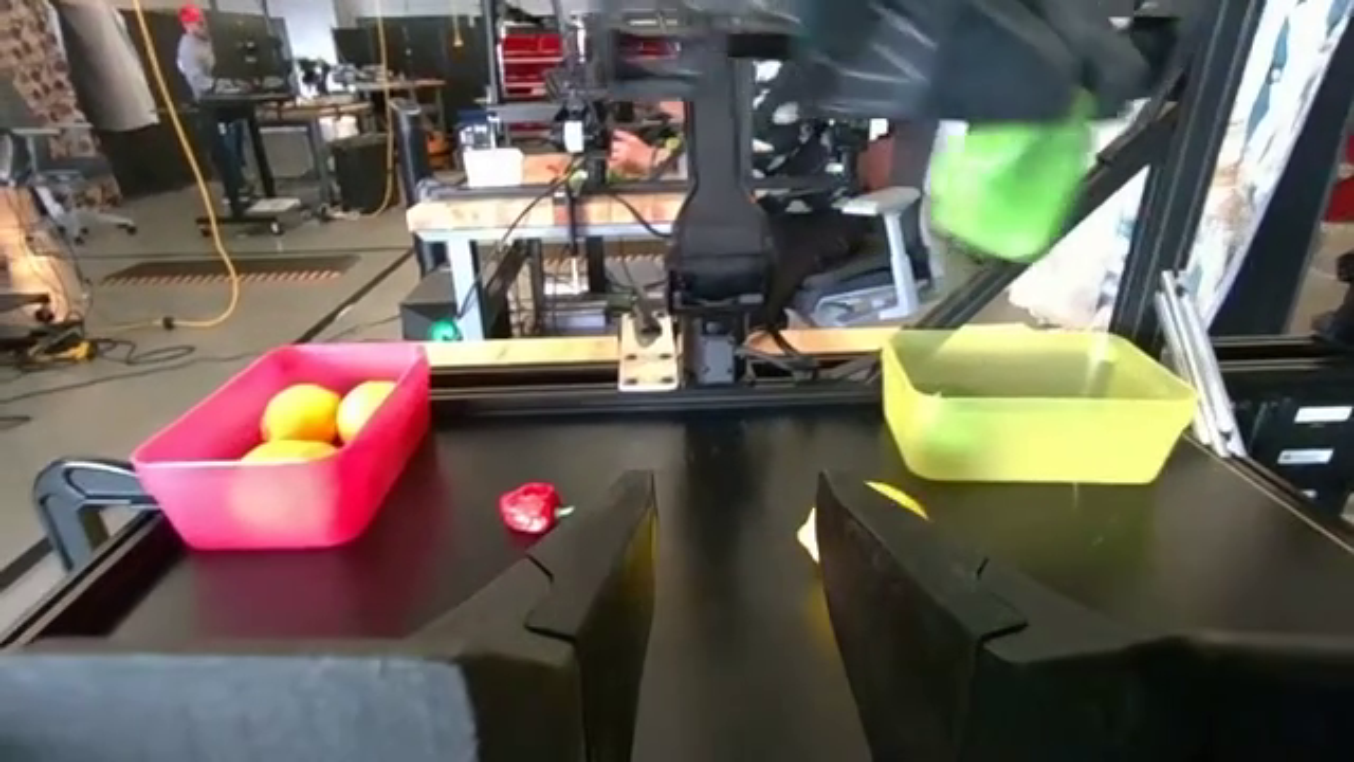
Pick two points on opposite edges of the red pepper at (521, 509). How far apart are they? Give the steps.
True span ≈ 3.8 cm
Edges: (500, 509), (559, 509)
Span in pixels = 559 − 500 = 59 px
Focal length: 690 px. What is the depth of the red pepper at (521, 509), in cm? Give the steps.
Depth = focal length × true span ÷ span in pixels = 690 × 3.8 ÷ 59 = 44.4 cm
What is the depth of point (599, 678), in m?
0.063
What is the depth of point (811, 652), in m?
0.339
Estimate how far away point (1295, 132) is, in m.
1.878
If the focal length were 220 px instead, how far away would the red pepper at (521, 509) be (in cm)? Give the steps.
Depth = focal length × true span ÷ span in pixels = 220 × 3.8 ÷ 59 = 14.2 cm
